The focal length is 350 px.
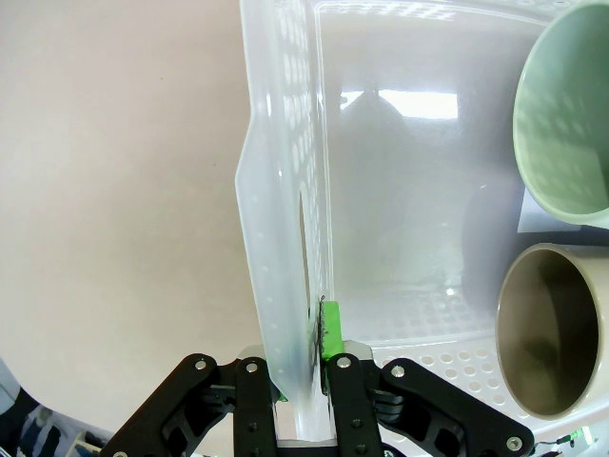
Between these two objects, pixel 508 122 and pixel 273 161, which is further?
pixel 508 122

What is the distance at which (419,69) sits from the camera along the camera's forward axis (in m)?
0.152

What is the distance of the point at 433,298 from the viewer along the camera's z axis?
205mm

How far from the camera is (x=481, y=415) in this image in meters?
0.076

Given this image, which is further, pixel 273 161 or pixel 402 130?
pixel 402 130

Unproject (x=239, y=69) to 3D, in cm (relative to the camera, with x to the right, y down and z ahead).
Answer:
(-3.1, -7.7, 15.0)

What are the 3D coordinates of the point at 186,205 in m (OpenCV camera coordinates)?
(-0.066, -0.015, 0.185)

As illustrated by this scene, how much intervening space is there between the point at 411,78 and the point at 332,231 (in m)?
0.092

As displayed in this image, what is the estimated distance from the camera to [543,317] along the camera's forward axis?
0.178 m

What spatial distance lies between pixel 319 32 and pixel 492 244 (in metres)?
0.154

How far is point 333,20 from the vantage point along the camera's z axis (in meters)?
0.145

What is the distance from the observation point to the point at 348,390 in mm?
92

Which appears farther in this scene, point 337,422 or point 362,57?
point 362,57

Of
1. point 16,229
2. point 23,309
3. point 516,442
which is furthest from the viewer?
point 23,309

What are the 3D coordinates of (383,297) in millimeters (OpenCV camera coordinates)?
(48, 40, 206)

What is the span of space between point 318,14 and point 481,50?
0.086 m

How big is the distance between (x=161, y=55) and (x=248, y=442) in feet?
0.560

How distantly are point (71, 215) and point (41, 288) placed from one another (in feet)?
0.327

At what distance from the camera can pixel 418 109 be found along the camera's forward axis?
16.0 cm

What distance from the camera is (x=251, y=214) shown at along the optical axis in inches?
3.27

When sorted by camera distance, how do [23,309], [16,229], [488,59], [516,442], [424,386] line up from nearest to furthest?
[516,442] → [424,386] → [488,59] → [16,229] → [23,309]

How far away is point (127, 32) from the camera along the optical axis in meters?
0.143

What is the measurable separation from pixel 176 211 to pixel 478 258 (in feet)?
0.593
